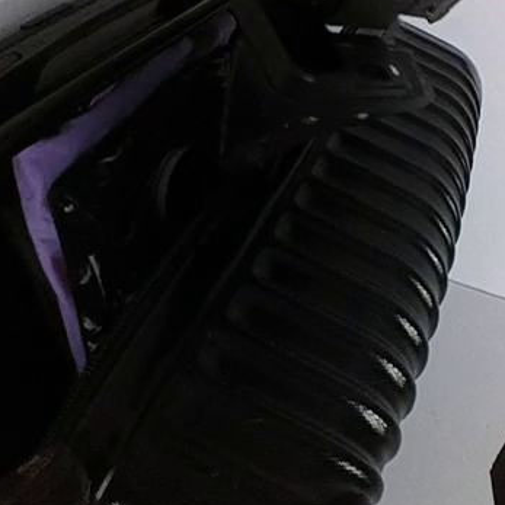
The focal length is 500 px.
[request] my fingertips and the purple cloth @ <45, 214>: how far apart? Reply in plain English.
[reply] 209 mm away.
